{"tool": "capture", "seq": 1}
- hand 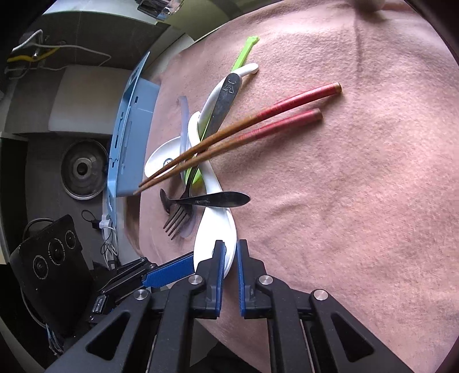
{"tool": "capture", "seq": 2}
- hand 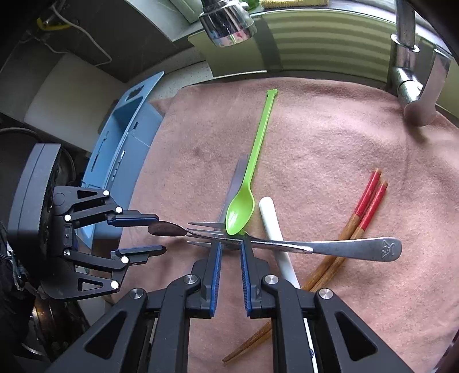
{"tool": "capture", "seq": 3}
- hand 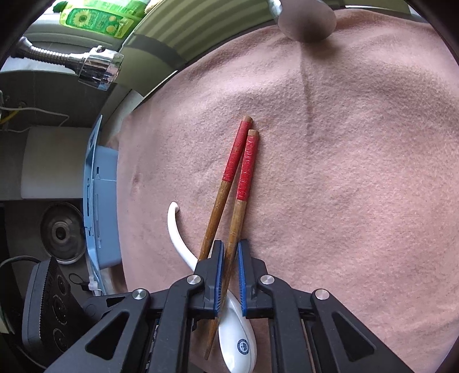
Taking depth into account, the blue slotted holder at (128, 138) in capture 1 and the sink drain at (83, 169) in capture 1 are 0.610 m apart.
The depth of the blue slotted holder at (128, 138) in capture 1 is 0.285 m.
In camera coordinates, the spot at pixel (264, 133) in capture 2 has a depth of 0.172 m.
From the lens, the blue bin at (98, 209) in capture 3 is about 0.271 m away.
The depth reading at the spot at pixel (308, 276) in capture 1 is 0.098 m.
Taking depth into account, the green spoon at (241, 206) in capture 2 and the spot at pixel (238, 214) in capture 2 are 0.008 m apart.
